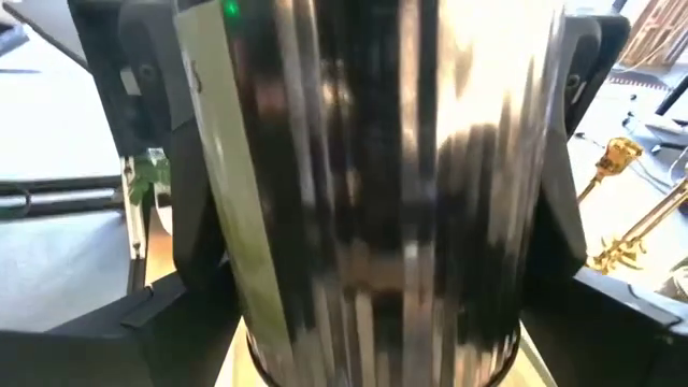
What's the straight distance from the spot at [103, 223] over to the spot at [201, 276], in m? Around 0.618 m.
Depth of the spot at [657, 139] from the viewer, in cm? Around 310.0 cm.
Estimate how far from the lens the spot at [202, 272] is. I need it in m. Around 0.078 m.
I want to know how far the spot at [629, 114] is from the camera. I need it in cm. Around 341.7 cm.
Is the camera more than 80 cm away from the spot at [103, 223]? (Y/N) N.
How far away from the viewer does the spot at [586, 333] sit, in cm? Around 7.4 cm.
